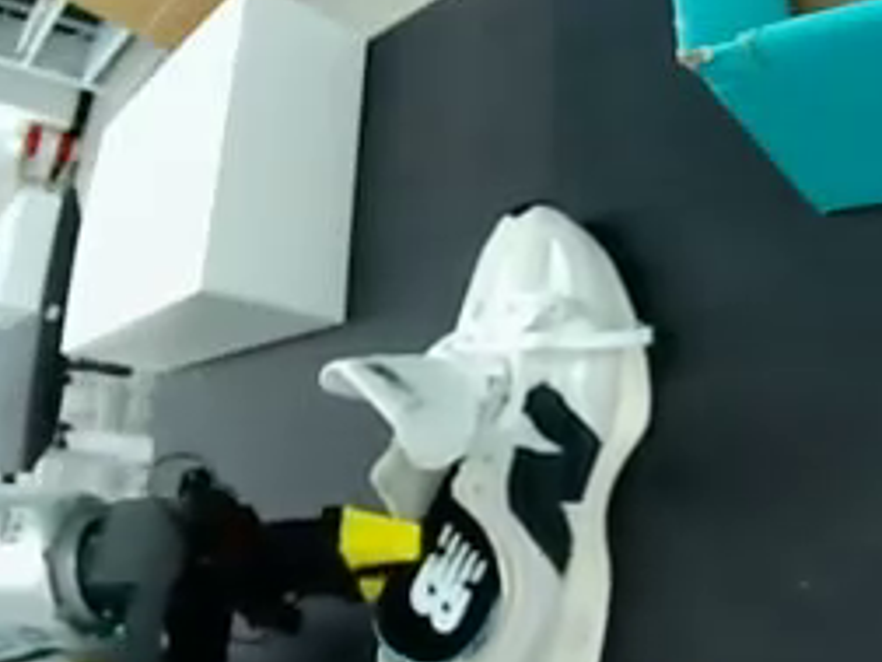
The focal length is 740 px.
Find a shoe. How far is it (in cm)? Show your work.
Pixel: (526, 425)
Edges: (374, 486), (644, 429)
Size in the image = sqrt((644 - 374)^2 + (486 - 429)^2) = 276 px
Physical size ≈ 15.3 cm
Depth = focal length * physical size / size in the image = 740 * 15.3 / 276 = 41.0 cm
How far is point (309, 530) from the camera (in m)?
0.38
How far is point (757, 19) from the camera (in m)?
0.28
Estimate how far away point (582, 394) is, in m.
0.39
